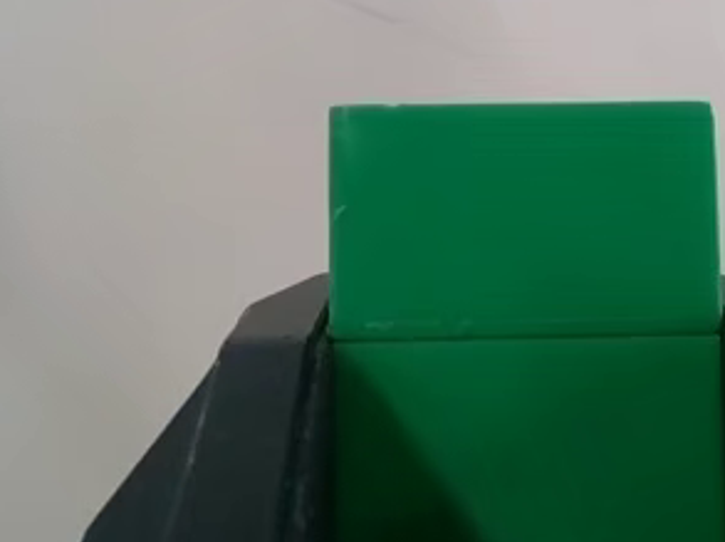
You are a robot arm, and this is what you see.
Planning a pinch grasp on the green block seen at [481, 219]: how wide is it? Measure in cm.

Just about 1.9 cm.

